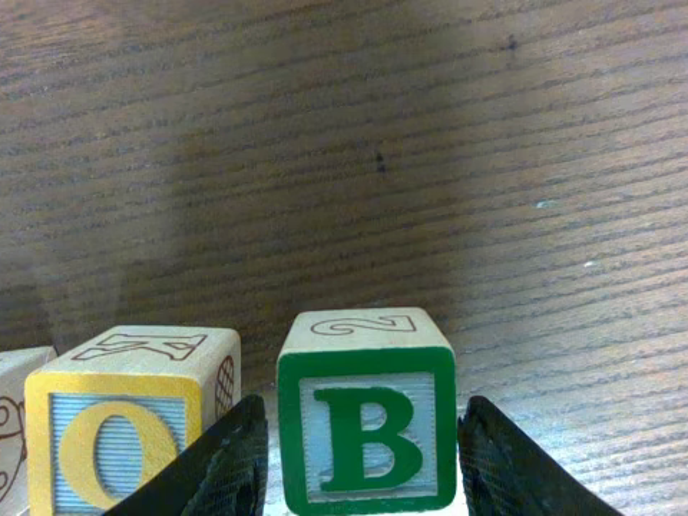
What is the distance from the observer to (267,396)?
10.9 cm

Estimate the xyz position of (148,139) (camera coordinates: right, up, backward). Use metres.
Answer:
(-0.043, 0.026, -0.103)

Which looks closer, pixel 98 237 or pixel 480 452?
pixel 480 452

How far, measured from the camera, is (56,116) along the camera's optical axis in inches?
4.03

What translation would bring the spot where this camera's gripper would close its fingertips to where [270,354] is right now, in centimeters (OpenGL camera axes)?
(-1.9, 1.1, -1.3)

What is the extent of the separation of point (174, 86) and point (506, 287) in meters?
0.09

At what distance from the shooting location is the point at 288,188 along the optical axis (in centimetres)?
10.4

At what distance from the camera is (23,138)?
103 millimetres

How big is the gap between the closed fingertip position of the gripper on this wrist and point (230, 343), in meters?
0.03

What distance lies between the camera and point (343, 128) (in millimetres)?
102

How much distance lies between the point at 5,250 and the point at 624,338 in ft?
0.47

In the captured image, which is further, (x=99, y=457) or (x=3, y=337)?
(x=3, y=337)

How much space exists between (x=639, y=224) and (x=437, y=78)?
0.06 m

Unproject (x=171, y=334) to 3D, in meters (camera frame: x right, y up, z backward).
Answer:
(-0.037, -0.016, -0.101)

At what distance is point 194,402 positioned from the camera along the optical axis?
0.08m

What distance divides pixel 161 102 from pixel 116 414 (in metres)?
0.06

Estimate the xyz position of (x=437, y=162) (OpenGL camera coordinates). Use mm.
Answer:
(21, 21, -103)

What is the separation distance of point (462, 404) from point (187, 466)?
66 mm

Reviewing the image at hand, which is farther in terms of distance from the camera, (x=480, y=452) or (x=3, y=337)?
(x=3, y=337)

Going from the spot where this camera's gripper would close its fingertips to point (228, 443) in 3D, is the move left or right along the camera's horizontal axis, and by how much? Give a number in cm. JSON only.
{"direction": "left", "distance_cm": 2.1}

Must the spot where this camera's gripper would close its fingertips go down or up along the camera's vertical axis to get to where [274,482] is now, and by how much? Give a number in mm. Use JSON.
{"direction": "down", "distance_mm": 20}

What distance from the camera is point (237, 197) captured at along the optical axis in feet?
0.34

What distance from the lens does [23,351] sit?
0.346ft

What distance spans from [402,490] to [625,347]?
67 millimetres

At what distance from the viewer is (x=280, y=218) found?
10.5 centimetres
